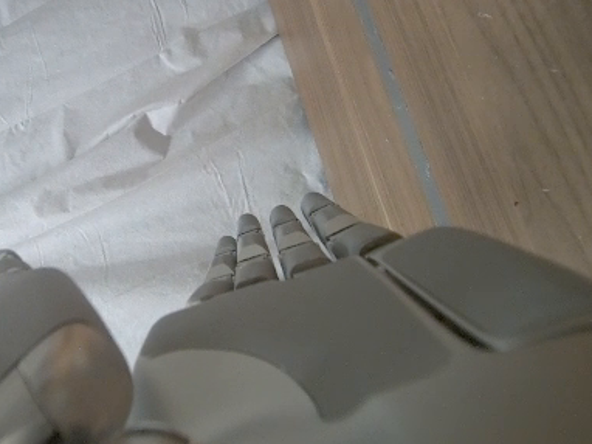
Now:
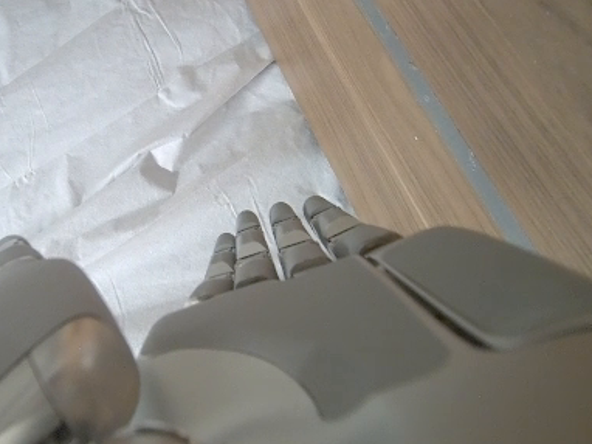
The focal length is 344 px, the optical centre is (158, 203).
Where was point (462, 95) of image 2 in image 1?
[426, 111]
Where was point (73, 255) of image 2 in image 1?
[64, 206]
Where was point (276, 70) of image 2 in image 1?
[278, 44]
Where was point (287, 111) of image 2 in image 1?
[283, 88]
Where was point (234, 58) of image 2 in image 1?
[239, 26]
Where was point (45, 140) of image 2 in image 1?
[43, 89]
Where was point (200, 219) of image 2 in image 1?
[188, 185]
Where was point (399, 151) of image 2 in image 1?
[373, 148]
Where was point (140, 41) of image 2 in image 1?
out of view
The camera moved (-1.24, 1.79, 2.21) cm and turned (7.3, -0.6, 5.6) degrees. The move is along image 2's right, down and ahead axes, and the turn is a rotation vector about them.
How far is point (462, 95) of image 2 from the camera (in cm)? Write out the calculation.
In image 1: (426, 111)
Lens distortion: small, but non-square pixels can throw off triangulation
Depth ≈ 21.9 cm
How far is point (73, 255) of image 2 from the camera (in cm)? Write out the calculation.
In image 1: (64, 206)
Lens distortion: small
With the camera's turn undone = (64, 206) rotated by (-7.3, 0.6, -5.6) degrees = (70, 259)
Disparity in y = 259 - 255 = 4 px, too small to triangulate
Depth ≈ 57.8 cm
